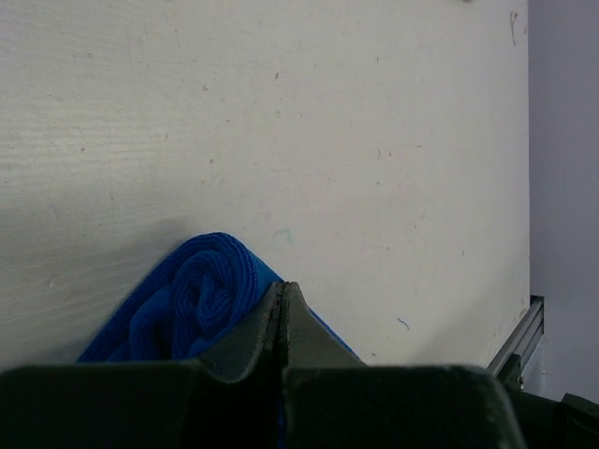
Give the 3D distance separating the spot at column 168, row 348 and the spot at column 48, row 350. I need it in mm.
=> ~36 mm.
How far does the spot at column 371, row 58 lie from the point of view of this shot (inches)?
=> ~9.7 in.
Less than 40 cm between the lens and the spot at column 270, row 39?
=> Yes.
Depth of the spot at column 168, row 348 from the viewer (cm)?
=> ~12.3 cm.
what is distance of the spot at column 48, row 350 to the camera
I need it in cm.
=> ~11.5 cm.
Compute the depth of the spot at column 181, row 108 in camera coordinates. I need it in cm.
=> ~14.7 cm.
